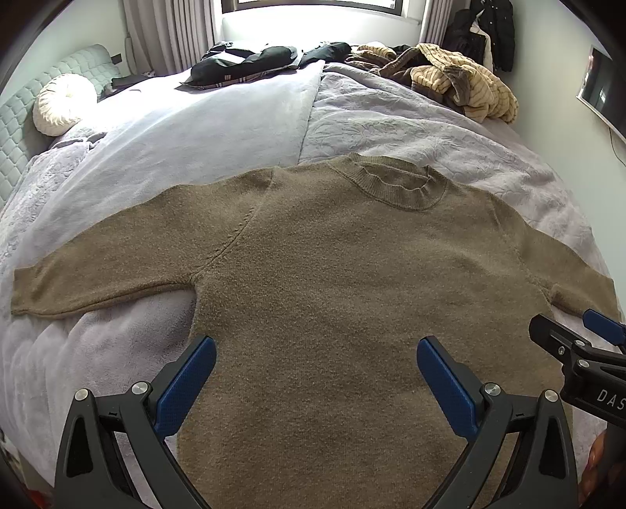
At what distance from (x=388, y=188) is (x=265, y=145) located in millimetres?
204

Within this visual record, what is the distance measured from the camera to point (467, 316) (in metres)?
0.200

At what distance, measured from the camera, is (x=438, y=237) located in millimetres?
258

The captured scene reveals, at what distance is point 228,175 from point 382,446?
35.2 cm

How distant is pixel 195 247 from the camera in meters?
0.222

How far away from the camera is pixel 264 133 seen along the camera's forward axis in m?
0.359

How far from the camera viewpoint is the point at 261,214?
251 millimetres

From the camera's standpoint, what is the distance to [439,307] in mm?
208

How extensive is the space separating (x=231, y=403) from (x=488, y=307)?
0.259m

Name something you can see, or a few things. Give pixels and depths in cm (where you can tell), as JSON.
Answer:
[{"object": "lilac cover", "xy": [411, 129], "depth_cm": 36.7}, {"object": "paler blanket", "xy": [204, 133], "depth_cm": 34.5}, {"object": "round white cushion", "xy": [59, 102]}, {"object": "brown knit sweater", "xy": [333, 274], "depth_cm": 22.2}]

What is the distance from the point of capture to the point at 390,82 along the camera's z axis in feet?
1.681

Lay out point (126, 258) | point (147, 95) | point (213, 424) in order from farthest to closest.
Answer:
point (147, 95) > point (126, 258) > point (213, 424)

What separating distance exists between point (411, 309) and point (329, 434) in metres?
0.129

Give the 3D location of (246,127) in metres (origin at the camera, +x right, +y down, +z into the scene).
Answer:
(-0.123, -0.250, 0.365)

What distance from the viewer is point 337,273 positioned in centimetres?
22.3

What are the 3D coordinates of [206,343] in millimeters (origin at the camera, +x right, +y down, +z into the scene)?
(-51, 35, 101)

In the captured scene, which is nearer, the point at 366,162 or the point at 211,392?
the point at 211,392

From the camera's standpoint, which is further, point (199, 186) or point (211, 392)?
point (199, 186)
